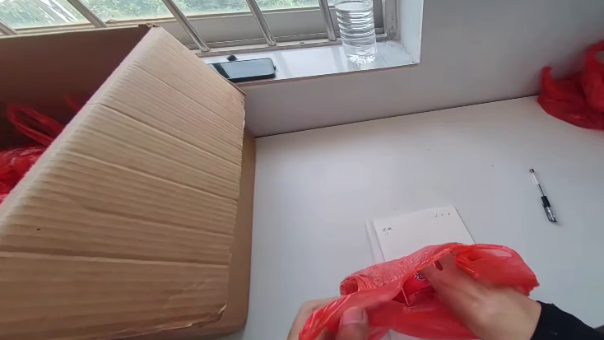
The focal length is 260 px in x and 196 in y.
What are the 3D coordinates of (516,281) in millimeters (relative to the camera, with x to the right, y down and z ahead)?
(202, 149, 199)

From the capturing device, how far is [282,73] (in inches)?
26.47

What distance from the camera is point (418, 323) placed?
233mm

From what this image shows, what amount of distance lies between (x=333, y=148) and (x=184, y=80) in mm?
287

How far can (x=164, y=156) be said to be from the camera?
323 millimetres

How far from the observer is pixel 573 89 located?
1.461 ft

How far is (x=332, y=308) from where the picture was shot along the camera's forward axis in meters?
0.175

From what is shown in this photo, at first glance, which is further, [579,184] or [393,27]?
[393,27]

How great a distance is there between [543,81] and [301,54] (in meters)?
0.584

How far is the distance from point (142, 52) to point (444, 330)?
513 millimetres

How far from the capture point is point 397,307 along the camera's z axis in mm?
252

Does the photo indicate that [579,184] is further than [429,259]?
Yes

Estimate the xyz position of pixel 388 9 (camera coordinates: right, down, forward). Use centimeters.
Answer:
(16.9, -43.7, 50.9)

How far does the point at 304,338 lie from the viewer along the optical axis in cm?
16.4

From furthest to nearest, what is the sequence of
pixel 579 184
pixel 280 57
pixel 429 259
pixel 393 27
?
1. pixel 280 57
2. pixel 393 27
3. pixel 579 184
4. pixel 429 259

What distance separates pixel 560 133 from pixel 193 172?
68.8 cm

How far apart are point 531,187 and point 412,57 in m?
0.426

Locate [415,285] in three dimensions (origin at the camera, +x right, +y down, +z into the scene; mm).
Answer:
(142, 205, 316)

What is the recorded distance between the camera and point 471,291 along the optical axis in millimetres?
211

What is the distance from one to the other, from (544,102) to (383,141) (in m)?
0.450

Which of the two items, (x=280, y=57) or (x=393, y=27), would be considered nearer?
(x=393, y=27)

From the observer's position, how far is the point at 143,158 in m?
0.310

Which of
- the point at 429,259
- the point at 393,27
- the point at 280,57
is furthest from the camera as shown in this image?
the point at 280,57
